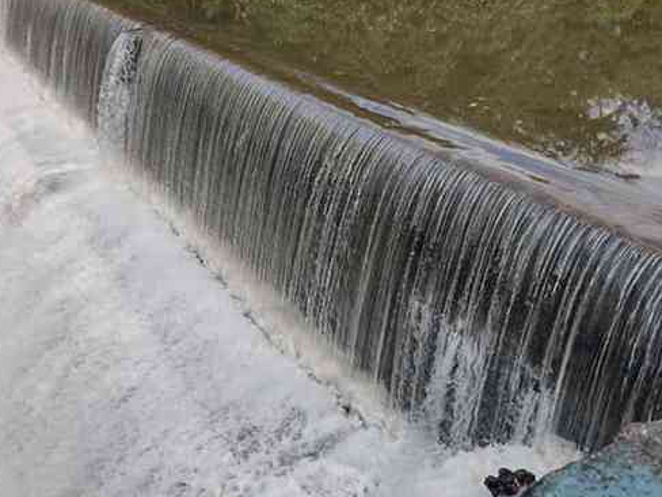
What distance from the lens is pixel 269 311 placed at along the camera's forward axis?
19.1 feet

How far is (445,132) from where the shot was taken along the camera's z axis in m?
5.22

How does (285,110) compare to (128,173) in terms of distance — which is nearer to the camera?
(285,110)

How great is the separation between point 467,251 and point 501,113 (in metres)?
2.85

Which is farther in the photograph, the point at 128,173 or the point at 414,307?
the point at 128,173

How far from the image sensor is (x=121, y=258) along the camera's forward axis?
6.64 meters

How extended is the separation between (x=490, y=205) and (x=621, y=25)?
20.3ft

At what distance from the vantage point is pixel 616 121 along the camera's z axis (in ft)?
20.9

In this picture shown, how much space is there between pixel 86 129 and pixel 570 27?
5381 mm

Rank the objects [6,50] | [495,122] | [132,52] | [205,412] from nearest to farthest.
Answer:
[205,412] → [495,122] → [132,52] → [6,50]

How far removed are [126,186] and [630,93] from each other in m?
4.50

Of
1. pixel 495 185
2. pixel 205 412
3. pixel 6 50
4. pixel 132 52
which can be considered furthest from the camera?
pixel 6 50

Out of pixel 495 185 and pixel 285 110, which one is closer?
pixel 495 185

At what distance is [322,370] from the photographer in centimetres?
526

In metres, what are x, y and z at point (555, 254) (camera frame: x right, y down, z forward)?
(0.95, 0.03, 3.66)

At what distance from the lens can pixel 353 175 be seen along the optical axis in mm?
4936

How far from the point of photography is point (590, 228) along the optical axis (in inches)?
141

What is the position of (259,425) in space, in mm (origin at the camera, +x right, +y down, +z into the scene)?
(-400, 992, 4791)

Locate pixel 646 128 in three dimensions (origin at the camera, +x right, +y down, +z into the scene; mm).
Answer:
(2262, -862, 6191)

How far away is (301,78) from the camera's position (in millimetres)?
6496

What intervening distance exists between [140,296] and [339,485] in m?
2.51

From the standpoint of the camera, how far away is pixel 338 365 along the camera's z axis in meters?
5.17

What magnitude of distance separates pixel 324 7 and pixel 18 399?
24.9ft
